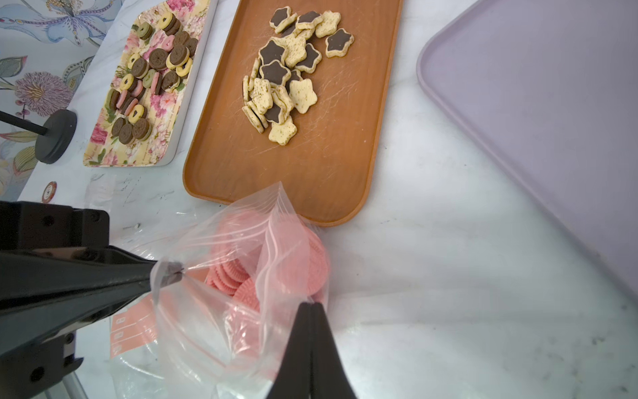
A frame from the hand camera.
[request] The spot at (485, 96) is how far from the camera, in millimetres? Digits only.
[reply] 173
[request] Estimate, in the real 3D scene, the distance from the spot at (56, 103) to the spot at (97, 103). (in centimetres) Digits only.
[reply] 19.3
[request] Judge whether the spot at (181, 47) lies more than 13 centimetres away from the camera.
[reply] yes
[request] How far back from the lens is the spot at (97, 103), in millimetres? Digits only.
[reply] 423
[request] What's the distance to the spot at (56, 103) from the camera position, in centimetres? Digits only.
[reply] 49.4
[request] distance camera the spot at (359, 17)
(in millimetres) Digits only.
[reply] 234
